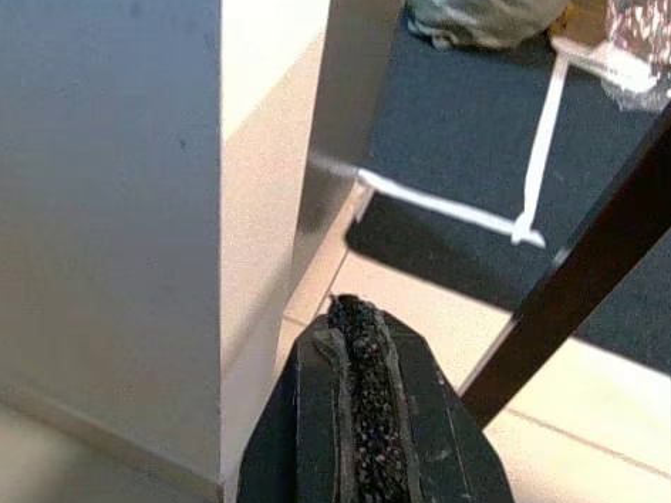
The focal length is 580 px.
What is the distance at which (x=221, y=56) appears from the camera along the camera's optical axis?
0.257 m

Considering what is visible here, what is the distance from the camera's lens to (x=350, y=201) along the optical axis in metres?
1.032

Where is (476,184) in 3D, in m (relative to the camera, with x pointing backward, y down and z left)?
(-1.102, -0.126, -0.264)

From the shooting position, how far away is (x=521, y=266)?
100.1 cm

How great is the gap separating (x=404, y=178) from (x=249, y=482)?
1035 mm

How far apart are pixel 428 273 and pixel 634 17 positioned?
85.1 cm

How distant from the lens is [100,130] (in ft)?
1.048

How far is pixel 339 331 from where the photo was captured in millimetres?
90

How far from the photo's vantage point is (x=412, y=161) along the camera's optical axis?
3.648 feet

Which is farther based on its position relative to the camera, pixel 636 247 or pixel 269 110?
pixel 636 247

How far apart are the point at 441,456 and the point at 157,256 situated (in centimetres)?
33.9

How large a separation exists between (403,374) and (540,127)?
4.088 ft

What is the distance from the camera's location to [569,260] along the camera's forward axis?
0.457m

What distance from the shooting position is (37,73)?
1.012ft

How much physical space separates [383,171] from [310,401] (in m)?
1.027

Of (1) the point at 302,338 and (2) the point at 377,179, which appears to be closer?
(1) the point at 302,338

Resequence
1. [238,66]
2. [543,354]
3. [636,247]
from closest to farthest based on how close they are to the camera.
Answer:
[238,66] → [636,247] → [543,354]

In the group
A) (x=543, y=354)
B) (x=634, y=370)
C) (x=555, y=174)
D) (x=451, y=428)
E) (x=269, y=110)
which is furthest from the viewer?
(x=555, y=174)

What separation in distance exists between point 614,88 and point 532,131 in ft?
0.904

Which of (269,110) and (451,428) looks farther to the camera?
(269,110)

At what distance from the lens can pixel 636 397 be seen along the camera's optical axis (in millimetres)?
894

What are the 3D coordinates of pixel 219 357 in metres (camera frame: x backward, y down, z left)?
(-0.445, 0.083, 0.091)

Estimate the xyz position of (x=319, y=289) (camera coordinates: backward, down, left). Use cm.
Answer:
(-92.4, 6.1, 2.7)
